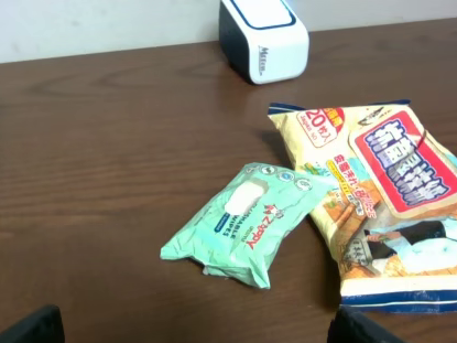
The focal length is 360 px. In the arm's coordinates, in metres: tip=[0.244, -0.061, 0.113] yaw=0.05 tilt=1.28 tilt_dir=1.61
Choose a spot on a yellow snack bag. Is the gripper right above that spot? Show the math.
Yellow snack bag: at (435, 254)
Going straight down, the gripper lands: below the image
Offset right in the image ≈ 0.143 m
Offset up in the image ≈ 0.083 m
Image right, in the arm's axes = (cos(yaw), sin(yaw)) = (cos(0.05), sin(0.05)) = (0.999, 0.050)
Image up, in the arm's axes = (-sin(yaw), cos(yaw)) = (-0.050, 0.999)
Move = offset right × image right + offset up × image up = 0.143 × (0.999, 0.050) + 0.083 × (-0.050, 0.999) = (0.139, 0.090) m
Goal = tip + move = (0.244, -0.061) + (0.139, 0.090) = (0.383, 0.029) m
Distance to move = √(0.139² + 0.090²) = 0.166 m
Lined up (within 0.02 m)? 0.166 ≥ 0.02, so no
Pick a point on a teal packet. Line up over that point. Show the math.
Teal packet: at (231, 236)
Going straight down, the gripper lands: below the image
Offset right in the image ≈ 0.028 m
Offset up in the image ≈ 0.114 m
Image right, in the arm's axes = (cos(yaw), sin(yaw)) = (cos(0.05), sin(0.05)) = (0.999, 0.050)
Image up, in the arm's axes = (-sin(yaw), cos(yaw)) = (-0.050, 0.999)
Move = offset right × image right + offset up × image up = 0.028 × (0.999, 0.050) + 0.114 × (-0.050, 0.999) = (0.022, 0.115) m
Goal = tip + move = (0.244, -0.061) + (0.022, 0.115) = (0.266, 0.054) m
Distance to move = √(0.022² + 0.115²) = 0.117 m
Lined up before the move (within 0.02 m)? 0.117 ≥ 0.02, so no
